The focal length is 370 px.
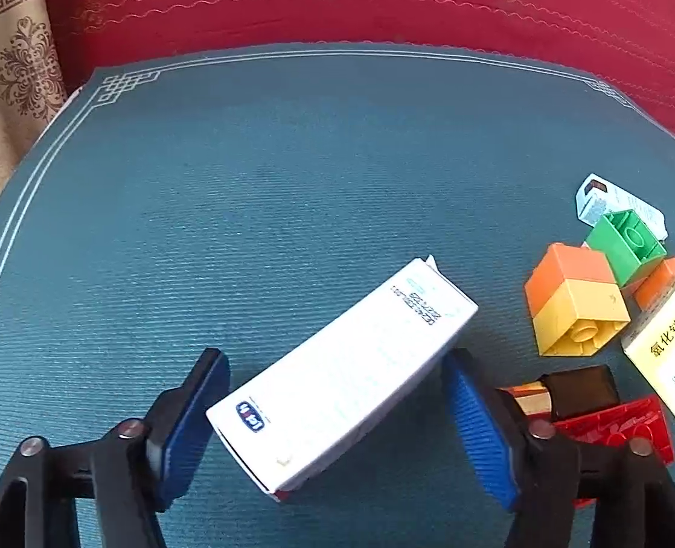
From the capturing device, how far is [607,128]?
0.305 meters

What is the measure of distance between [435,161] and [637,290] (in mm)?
146

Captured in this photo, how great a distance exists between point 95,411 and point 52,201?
15.1 centimetres

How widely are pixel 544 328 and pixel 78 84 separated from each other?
571 mm

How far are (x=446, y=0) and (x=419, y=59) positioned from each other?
0.580 ft

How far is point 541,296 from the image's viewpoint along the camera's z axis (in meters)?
0.143

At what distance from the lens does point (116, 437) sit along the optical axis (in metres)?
0.066

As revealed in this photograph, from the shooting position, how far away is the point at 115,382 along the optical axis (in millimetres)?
121

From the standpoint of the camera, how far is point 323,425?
0.076 m

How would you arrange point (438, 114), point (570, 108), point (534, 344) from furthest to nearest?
1. point (570, 108)
2. point (438, 114)
3. point (534, 344)

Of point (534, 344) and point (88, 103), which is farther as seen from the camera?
point (88, 103)

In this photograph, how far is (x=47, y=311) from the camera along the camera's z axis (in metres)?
0.136

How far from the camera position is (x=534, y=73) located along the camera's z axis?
0.388m

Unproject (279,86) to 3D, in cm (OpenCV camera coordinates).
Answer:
(-4.9, -16.0, 28.5)

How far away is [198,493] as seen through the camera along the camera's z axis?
0.325 feet

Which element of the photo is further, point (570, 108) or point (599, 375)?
point (570, 108)

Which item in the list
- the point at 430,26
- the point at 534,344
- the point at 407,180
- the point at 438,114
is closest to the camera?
the point at 534,344

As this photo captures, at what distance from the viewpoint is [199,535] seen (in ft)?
0.296

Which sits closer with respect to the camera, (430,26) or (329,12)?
(329,12)

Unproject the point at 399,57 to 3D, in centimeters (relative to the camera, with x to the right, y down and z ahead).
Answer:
(7.0, -24.0, 35.9)

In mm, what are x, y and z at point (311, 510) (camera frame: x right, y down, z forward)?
(-8, 75, 100)

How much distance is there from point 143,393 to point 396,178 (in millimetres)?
170

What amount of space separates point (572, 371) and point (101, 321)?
19.0 cm
